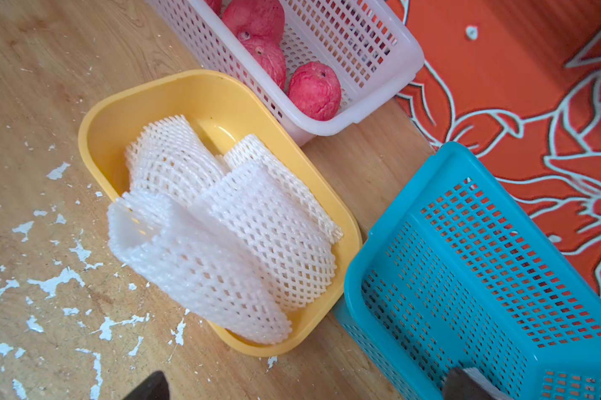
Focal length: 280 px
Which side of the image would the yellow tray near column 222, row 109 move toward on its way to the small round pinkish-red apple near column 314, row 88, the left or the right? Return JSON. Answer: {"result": "right"}
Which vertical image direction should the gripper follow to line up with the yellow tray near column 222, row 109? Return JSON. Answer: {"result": "up"}
